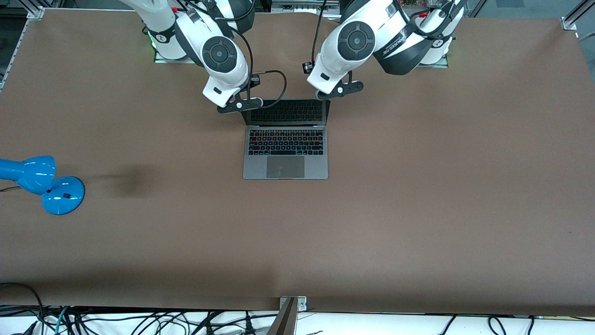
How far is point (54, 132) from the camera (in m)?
1.154
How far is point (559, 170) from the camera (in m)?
1.103
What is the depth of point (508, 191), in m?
1.079
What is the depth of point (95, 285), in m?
0.982
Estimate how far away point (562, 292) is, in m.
0.977
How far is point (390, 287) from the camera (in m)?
0.979
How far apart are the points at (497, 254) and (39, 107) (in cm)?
176.4
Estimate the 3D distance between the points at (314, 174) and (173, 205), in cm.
50.7
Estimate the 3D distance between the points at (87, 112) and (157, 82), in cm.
29.0
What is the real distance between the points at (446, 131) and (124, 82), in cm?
128.2
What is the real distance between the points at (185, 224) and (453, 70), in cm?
120.0
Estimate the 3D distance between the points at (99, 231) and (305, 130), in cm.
79.6
